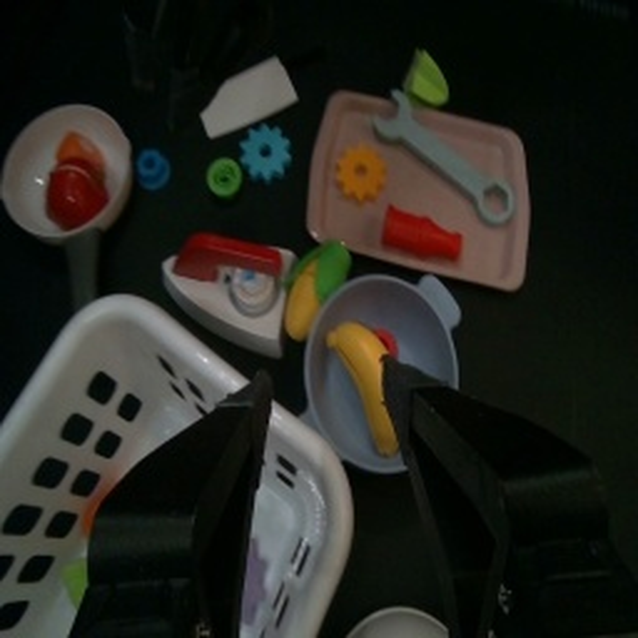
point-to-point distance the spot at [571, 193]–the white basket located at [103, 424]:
49.0 cm
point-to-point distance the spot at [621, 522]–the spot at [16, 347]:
56.7 cm
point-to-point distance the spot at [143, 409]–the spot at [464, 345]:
29.7 cm
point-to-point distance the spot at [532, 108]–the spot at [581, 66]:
8.6 cm
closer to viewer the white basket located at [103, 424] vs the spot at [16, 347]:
the white basket located at [103, 424]
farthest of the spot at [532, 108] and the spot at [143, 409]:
the spot at [532, 108]
